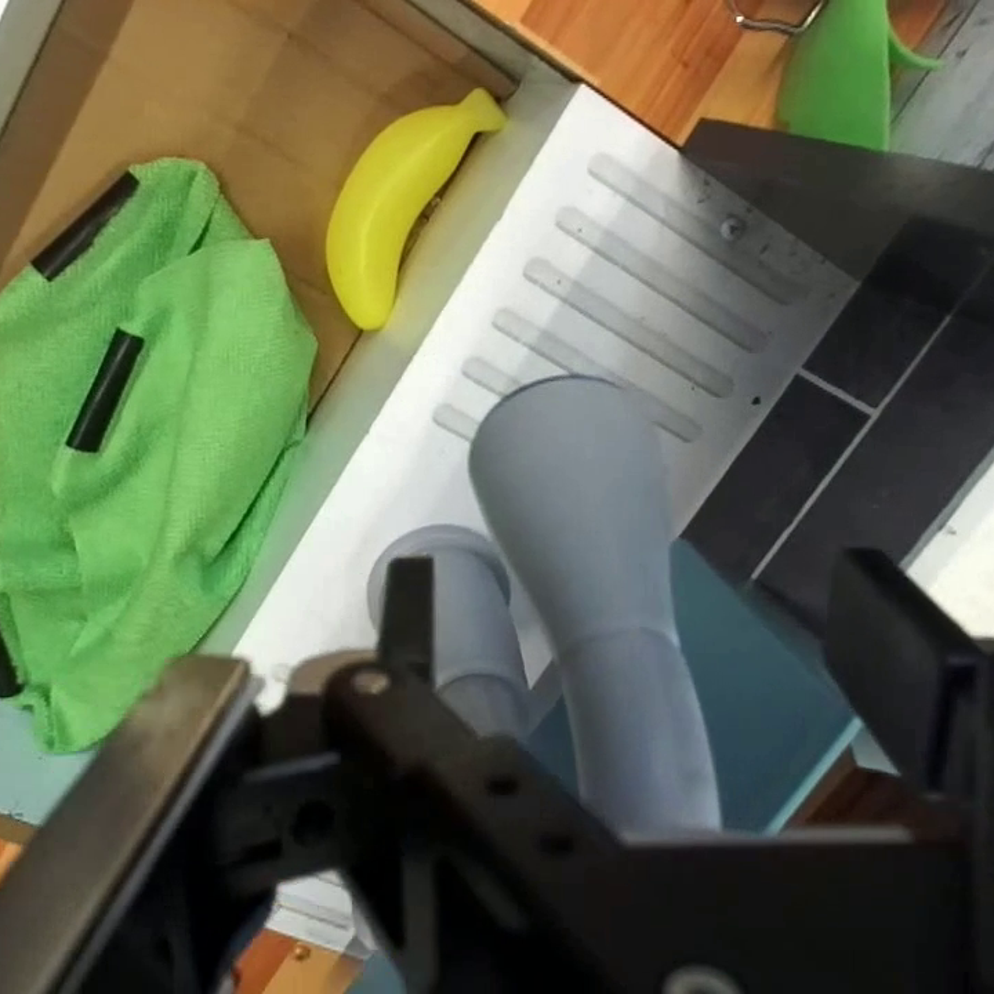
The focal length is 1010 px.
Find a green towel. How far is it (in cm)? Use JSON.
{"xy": [170, 416], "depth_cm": 37.6}
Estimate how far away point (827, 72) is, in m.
0.279
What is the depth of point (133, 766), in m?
0.103
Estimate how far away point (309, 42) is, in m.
0.369
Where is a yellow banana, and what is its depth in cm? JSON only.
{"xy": [391, 207], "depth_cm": 37.8}
